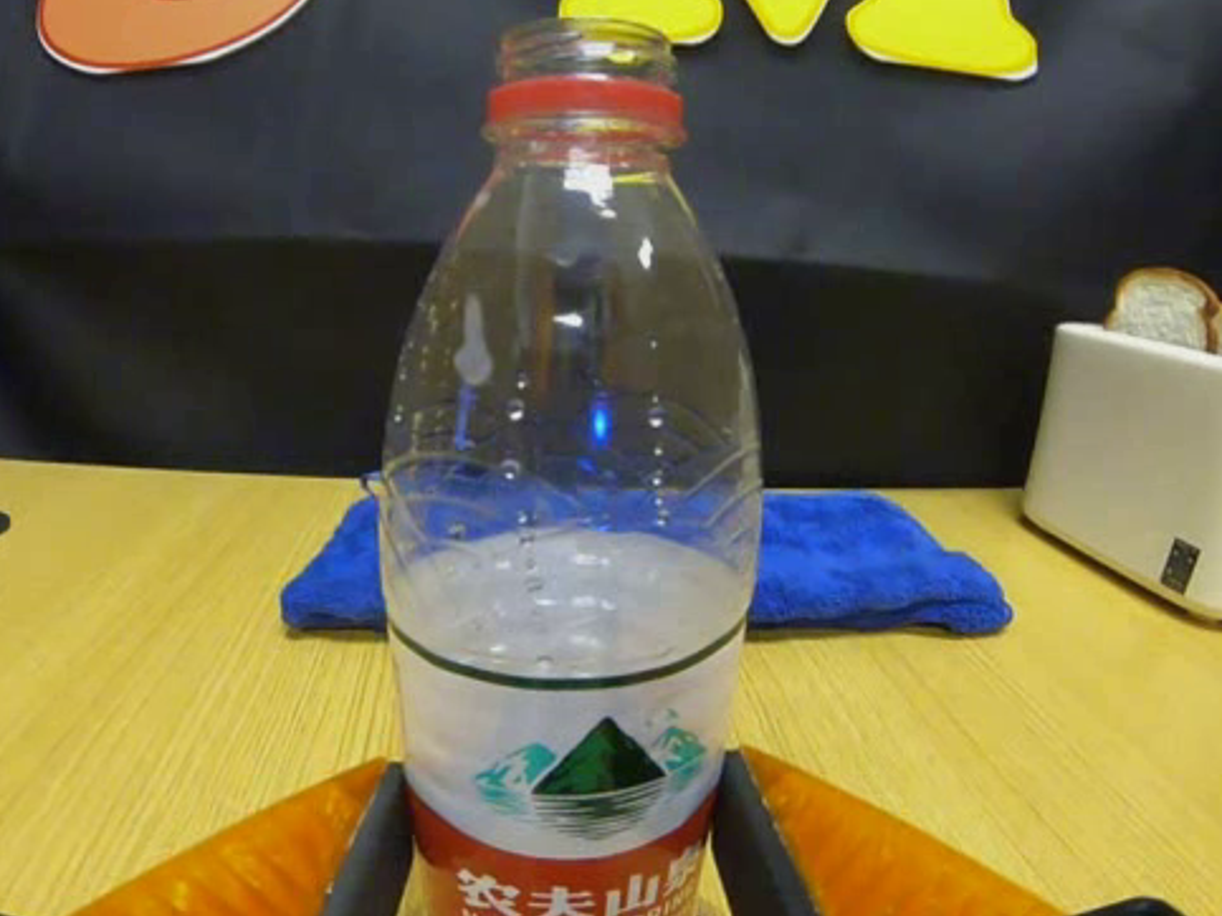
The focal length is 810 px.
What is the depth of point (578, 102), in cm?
9.7
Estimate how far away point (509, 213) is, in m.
0.101
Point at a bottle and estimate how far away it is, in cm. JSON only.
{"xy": [570, 413], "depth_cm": 9.6}
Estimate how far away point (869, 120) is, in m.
0.456
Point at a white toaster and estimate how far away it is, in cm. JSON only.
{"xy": [1190, 459], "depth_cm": 33.9}
